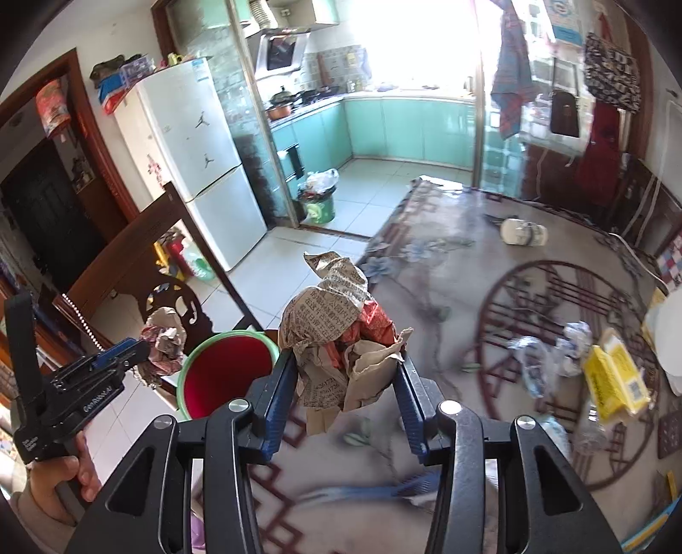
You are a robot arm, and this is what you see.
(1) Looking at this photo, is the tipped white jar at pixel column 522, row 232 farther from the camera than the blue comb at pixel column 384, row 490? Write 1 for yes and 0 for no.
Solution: 1
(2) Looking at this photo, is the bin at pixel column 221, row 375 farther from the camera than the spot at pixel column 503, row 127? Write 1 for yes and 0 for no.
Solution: 0
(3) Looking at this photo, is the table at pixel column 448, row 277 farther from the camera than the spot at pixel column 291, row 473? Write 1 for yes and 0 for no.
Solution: 1
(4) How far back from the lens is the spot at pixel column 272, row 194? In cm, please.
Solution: It's about 187.5 centimeters away.
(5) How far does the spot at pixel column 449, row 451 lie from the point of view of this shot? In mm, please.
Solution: The depth is 61 millimeters.
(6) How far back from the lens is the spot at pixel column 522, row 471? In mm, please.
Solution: The camera is 46 millimeters from the spot at pixel column 522, row 471.
